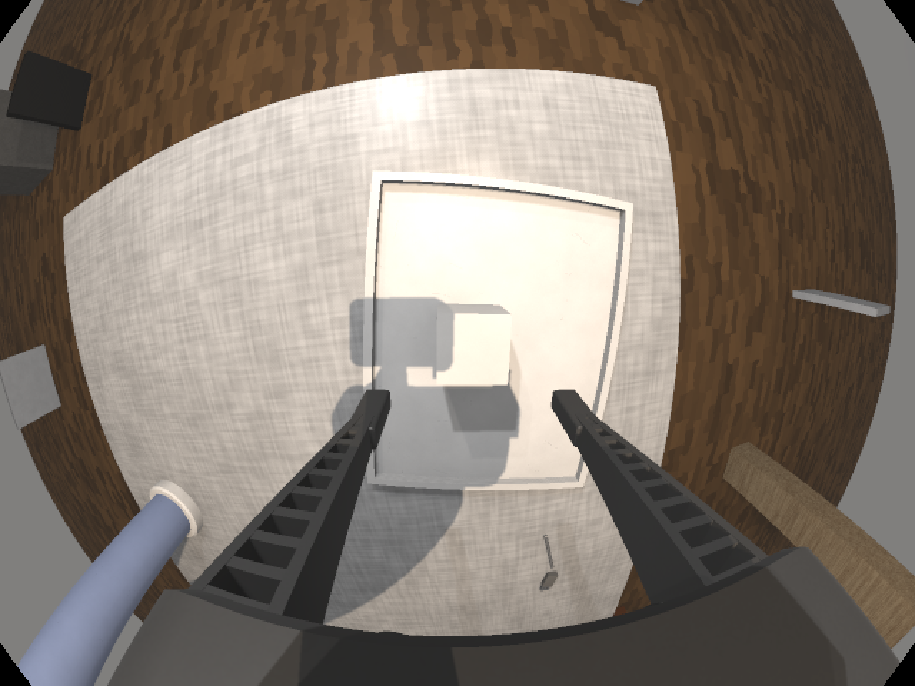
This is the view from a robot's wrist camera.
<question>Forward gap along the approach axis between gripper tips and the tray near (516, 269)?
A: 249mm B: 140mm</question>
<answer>B</answer>
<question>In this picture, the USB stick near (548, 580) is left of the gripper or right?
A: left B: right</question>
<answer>B</answer>
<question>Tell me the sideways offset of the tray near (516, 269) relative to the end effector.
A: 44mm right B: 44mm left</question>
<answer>A</answer>
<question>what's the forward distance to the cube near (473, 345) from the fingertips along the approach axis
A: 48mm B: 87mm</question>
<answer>B</answer>
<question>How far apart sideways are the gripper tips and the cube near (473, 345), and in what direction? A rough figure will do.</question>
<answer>6mm right.</answer>
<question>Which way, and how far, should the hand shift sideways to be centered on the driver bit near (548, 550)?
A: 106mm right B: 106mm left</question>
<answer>A</answer>
